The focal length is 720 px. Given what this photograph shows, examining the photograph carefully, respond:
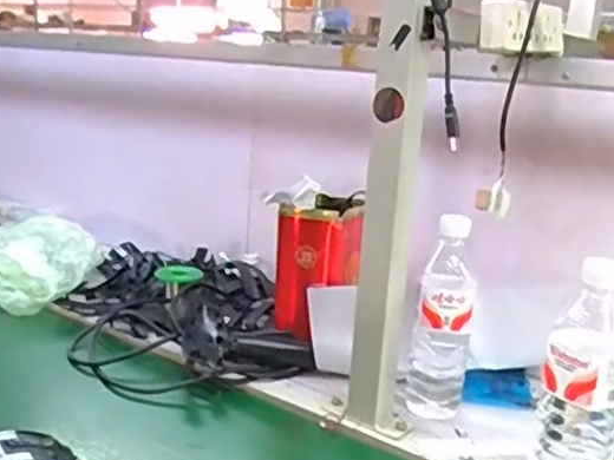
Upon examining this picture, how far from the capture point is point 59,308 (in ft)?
3.376

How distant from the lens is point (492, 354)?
936 millimetres

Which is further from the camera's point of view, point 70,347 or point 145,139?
point 145,139

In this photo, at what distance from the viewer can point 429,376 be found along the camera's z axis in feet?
2.638

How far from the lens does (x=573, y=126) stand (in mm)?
853

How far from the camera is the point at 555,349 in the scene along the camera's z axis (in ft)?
2.089

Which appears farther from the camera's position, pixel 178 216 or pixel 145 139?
pixel 178 216

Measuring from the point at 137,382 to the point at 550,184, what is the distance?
1.827 feet

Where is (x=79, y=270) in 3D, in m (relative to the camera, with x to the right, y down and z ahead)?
(-0.346, 0.062, 1.090)

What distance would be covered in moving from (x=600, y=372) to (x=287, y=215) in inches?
17.08

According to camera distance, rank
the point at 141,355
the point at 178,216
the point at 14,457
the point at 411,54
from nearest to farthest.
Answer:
1. the point at 14,457
2. the point at 411,54
3. the point at 141,355
4. the point at 178,216

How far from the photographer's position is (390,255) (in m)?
0.735

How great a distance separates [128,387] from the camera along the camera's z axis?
33.77 inches

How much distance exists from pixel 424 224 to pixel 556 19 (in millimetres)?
303

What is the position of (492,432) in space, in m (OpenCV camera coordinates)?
(0.205, 0.224, 0.799)

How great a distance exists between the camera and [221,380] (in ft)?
2.734

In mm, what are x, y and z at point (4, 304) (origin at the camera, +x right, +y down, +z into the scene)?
(-436, 108, 1025)

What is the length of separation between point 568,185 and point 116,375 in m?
0.592

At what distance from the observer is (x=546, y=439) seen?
67.5 centimetres

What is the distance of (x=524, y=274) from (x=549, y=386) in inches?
11.95

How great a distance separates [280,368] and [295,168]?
377 mm

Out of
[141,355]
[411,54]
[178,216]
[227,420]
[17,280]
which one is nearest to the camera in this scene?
[411,54]
